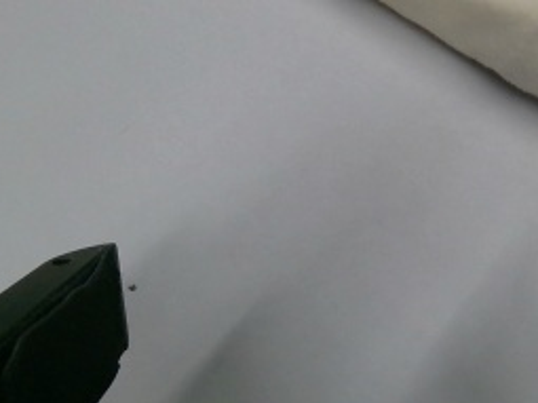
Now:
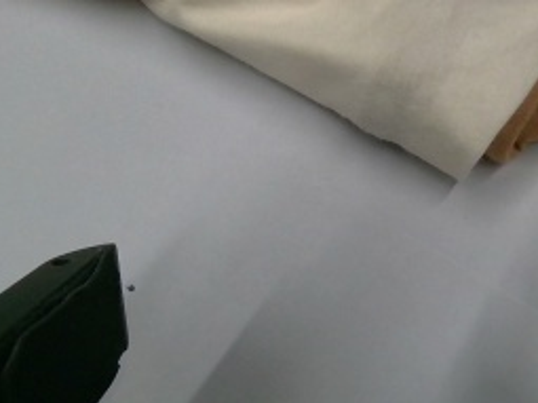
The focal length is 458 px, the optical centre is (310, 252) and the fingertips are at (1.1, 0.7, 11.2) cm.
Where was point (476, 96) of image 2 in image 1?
out of view
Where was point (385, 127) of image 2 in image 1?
[535, 78]
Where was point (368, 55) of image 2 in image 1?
[535, 4]
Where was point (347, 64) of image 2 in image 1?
[511, 11]
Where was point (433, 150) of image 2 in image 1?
out of view
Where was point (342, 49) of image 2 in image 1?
out of view
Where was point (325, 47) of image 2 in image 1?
out of view
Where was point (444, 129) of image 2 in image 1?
out of view
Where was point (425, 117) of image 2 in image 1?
out of view
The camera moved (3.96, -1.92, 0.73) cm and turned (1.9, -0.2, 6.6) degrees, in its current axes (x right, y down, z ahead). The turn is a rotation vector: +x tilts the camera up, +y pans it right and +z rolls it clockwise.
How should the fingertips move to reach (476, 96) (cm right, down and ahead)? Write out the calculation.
In image 1: out of view, so can't triangulate
Estimated depth ≈ 11.4 cm
Right of the camera = (x - centre x) · depth / focal length = (476 - 310) · 11.4 / 458 = 4.1 cm
Down from the camera = (y - centre y) · depth / focal length = (96 - 252) · 11.4 / 458 = -3.9 cm
Offset = (right, down, depth) - fingertips = (4.1, -3.9, 11.4) - (1.1, 0.7, 11.2) = (3.0, -4.6, 0.2) cm
Between the fingers? no
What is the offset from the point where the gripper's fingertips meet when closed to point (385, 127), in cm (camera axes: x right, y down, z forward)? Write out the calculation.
In image 1: (535, 78)
Lens distortion: small
Corrected for the turn = (535, 78) rotated by (-1.9, 0.2, -6.6) degrees = (514, 70)
Shift in x = 514 - 385 = 129 px
Pixels from centre = 514 - 310 = 204 px
Depth = (focal length · move right - pixels from centre · move ahead) / shift = (458 · 3.96 - 204 · 0.73) / 129 = (1813.68 - 148.92) / 129 = 1664.76 / 129 = 12.9 cm
Right of the camera = (x - centre x) · depth / focal length = (385 - 310) · 12.9 / 458 = 2.1 cm
Down from the camera = (y - centre y) · depth / focal length = (127 - 252) · 12.9 / 458 = -3.5 cm
Offset = (right, down, depth) - fingertips = (2.1, -3.5, 12.9) - (1.1, 0.7, 11.2) = (1.0, -4.2, 1.7) cm
Between the fingers? no
